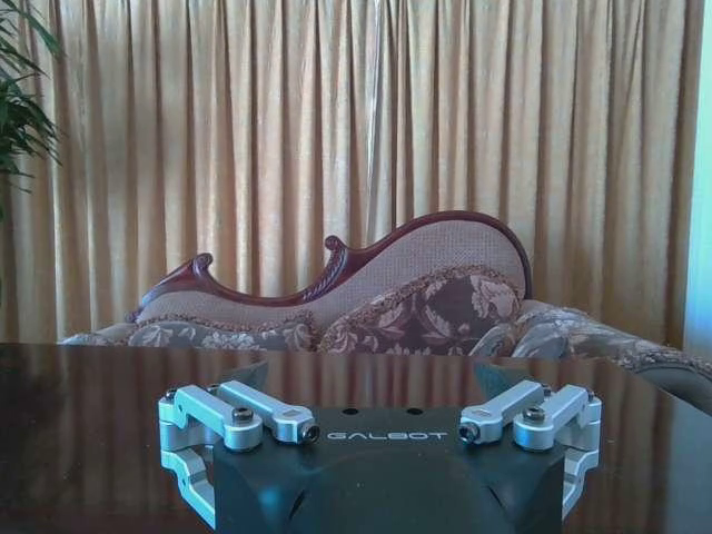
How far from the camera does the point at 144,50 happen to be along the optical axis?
229.7 centimetres

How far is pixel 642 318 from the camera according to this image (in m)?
2.259

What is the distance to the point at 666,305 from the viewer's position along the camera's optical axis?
223.5 centimetres

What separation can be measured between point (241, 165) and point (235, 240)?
0.409m

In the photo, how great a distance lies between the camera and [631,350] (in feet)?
3.145

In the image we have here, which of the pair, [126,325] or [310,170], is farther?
[310,170]

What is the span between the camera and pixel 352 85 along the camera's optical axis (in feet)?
7.397

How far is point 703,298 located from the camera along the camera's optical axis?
176.1 cm

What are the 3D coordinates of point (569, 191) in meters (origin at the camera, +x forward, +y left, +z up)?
(2.256, -1.135, 0.405)

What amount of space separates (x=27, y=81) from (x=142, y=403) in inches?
103.40

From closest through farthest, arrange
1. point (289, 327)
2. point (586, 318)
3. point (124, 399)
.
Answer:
point (124, 399)
point (586, 318)
point (289, 327)

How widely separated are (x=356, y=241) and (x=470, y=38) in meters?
1.209

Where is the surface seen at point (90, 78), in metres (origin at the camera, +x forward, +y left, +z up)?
(2.315, 1.404, 1.029)

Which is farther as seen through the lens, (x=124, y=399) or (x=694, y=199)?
(x=694, y=199)

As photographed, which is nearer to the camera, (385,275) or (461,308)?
(461,308)

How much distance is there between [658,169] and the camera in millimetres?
2210

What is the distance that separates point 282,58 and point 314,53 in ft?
0.559

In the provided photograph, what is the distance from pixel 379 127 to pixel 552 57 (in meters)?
0.954

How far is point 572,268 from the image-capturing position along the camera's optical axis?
2283 mm

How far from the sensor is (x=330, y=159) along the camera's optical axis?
228.3cm

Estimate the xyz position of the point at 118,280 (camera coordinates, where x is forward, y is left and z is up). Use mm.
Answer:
(2420, 1305, -65)

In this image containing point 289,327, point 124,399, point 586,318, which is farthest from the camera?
point 289,327

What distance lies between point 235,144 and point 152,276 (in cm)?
86.9
